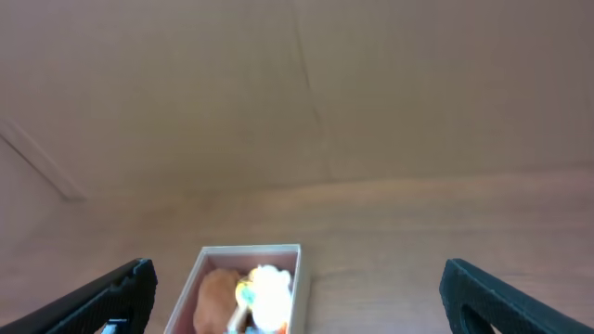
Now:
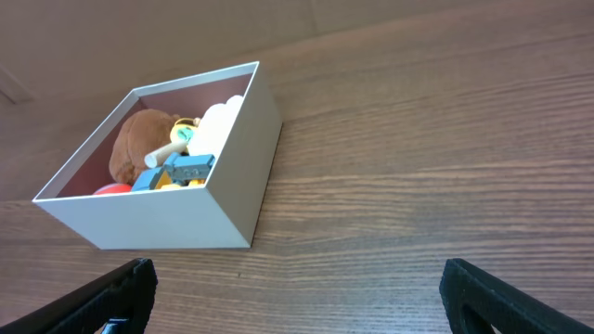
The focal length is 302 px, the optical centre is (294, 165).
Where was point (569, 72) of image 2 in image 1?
[505, 264]
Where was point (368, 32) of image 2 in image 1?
[369, 186]
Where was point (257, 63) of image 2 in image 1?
[298, 247]
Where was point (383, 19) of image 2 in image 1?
[381, 176]
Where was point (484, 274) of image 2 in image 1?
on the gripper
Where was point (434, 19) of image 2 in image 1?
[419, 185]
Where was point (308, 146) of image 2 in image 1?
[331, 303]
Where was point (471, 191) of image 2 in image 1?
out of view
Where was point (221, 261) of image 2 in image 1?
out of view
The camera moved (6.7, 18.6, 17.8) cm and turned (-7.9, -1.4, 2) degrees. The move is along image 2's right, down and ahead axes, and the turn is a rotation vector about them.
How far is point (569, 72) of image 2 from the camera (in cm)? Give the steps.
Same point in image 1: (505, 264)
Lens distortion: small
Corrected for the turn = (505, 264) rotated by (7.9, 1.4, -2) degrees = (511, 214)
Shift in y = 214 - 72 = 142 px
Pixels from centre = 214 - 165 = 49 px
Depth = (focal length × move down - pixels from centre × move ahead) / shift = (302 × 18.6 - 49 × 17.8) / 142 = (5617.2 - 872.2) / 142 = 4745 / 142 = 33.4 cm
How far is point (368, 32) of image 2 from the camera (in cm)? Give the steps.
Same point in image 1: (369, 186)
Lens distortion: small
Corrected for the turn = (369, 186) rotated by (7.9, 1.4, -2) degrees = (377, 142)
Shift in y = 142 - 32 = 110 px
Pixels from centre = 142 - 165 = -23 px
Depth = (focal length × move down - pixels from centre × move ahead) / shift = (302 × 18.6 - (-23) × 17.8) / 110 = (5617.2 - (-409.4)) / 110 = 6026.6 / 110 = 54.8 cm
